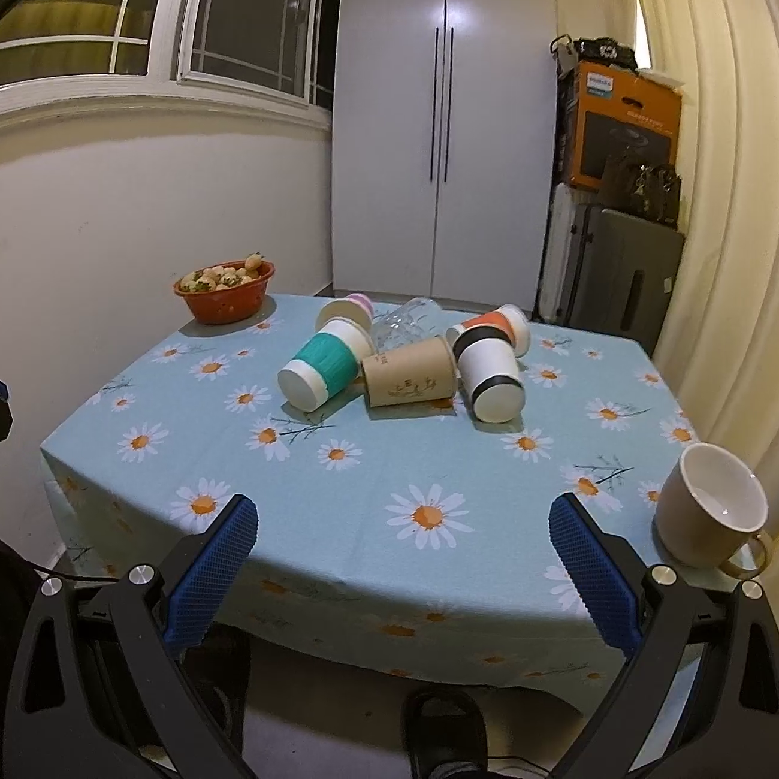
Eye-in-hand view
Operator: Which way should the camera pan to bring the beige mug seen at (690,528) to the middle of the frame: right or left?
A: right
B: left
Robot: A
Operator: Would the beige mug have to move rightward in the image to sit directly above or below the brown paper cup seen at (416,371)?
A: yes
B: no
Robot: B
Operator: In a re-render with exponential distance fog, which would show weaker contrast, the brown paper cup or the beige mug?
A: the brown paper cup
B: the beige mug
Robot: A
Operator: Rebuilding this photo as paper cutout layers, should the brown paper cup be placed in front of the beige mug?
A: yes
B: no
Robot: B
